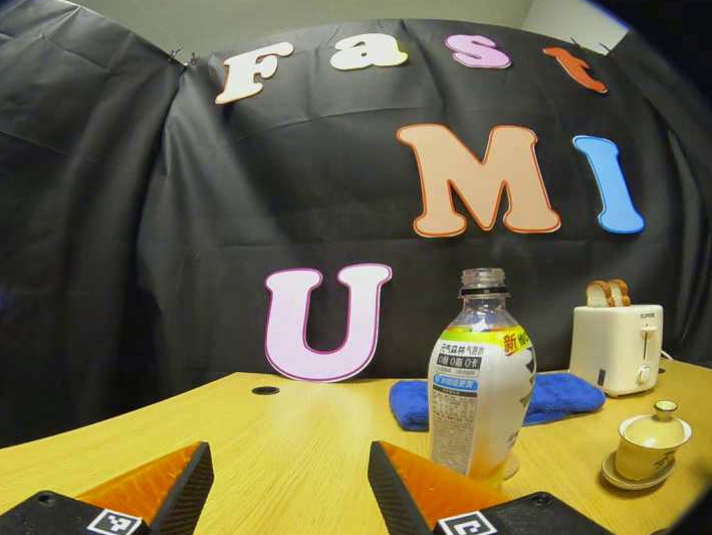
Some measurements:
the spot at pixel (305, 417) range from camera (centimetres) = 45
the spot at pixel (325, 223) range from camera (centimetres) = 82
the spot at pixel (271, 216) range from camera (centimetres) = 85
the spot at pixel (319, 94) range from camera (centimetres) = 85
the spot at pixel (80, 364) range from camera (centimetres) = 52
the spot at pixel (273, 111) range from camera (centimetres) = 88
